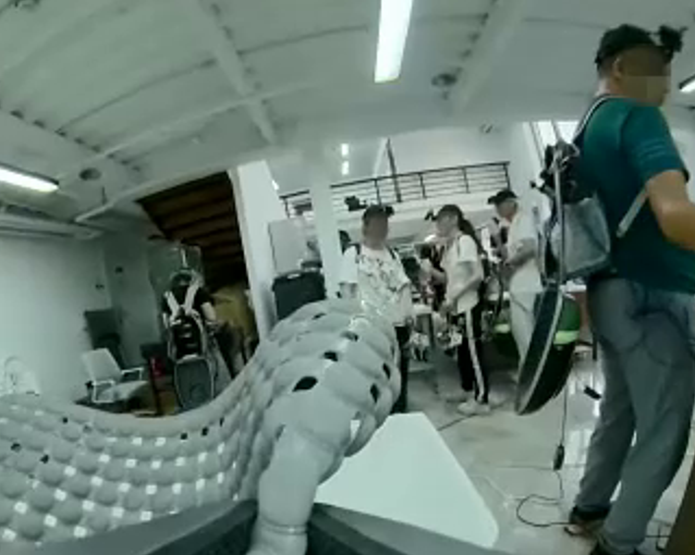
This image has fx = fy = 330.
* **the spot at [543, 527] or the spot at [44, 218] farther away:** spot at [44, 218]
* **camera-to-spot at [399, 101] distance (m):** 3.41
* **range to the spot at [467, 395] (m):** 2.66
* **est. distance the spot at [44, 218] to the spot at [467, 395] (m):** 4.97
